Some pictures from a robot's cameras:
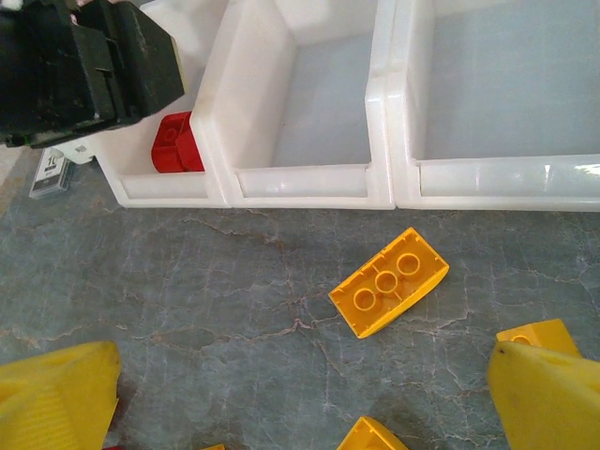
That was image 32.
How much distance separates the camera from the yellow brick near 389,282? about 212 mm
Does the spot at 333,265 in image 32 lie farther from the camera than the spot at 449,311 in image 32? yes
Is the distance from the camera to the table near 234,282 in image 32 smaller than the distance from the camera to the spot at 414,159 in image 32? no
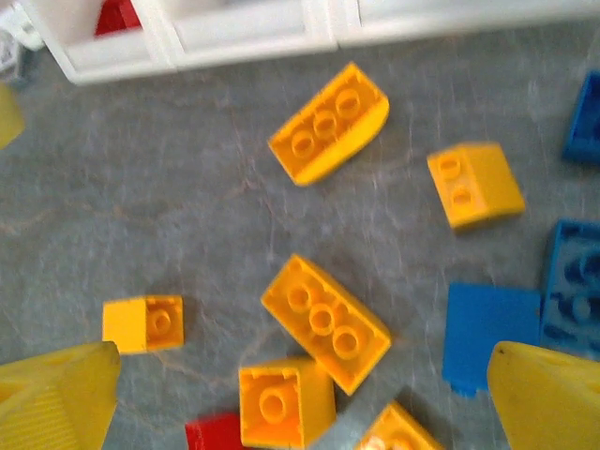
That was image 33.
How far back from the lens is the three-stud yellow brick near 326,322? about 182 mm
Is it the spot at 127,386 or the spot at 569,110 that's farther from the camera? the spot at 127,386
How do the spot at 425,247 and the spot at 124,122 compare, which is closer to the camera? the spot at 425,247
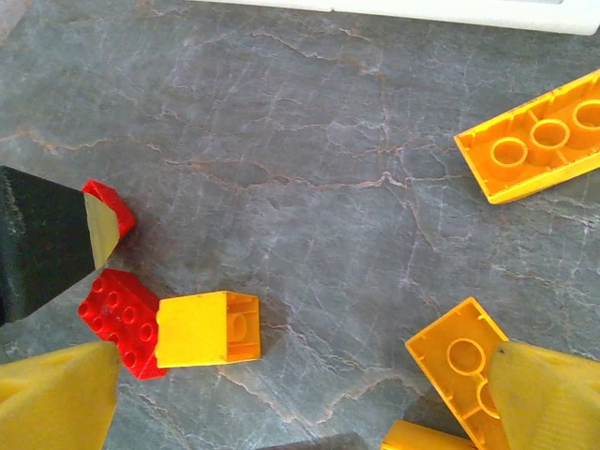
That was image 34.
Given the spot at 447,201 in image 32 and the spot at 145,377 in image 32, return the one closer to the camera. the spot at 447,201 in image 32
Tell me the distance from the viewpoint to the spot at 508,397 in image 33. about 86 mm
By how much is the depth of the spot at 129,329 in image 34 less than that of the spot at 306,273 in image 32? 61 mm
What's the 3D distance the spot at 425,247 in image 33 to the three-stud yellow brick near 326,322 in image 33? about 62 mm
